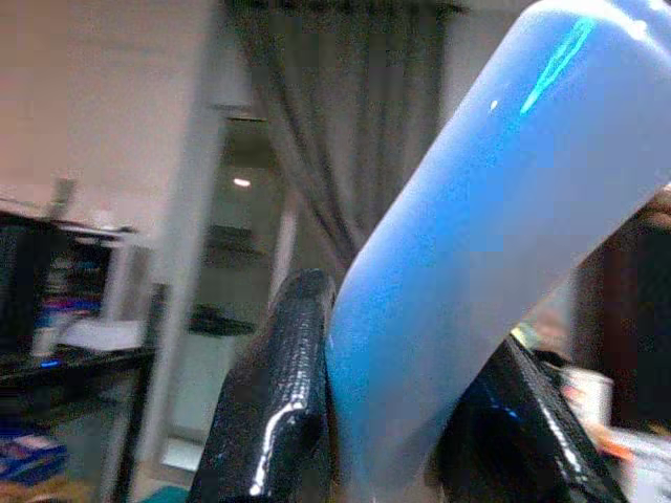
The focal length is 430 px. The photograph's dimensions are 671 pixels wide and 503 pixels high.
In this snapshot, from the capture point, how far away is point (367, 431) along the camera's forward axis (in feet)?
0.212

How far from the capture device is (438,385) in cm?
6.1

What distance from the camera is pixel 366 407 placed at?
0.207 feet

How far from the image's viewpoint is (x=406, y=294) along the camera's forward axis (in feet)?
0.192

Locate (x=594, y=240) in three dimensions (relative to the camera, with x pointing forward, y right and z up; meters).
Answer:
(0.064, 0.039, 0.001)

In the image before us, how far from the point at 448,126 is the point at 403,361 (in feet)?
0.115

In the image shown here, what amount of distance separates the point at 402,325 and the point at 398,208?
17mm

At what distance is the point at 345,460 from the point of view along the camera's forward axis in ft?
0.220

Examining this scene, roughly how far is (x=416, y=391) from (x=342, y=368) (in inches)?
0.44

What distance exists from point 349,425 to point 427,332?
2.0cm

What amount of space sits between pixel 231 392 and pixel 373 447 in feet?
0.079

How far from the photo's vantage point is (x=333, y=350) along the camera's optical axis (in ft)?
0.212

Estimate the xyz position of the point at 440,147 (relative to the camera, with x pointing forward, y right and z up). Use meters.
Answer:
(0.062, 0.016, 0.015)

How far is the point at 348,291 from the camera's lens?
65 mm

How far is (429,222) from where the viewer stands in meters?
0.058

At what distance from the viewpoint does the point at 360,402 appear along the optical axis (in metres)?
0.063

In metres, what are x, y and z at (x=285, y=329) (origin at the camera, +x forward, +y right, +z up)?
(0.064, -0.007, -0.012)

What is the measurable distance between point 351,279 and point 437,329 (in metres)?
0.015
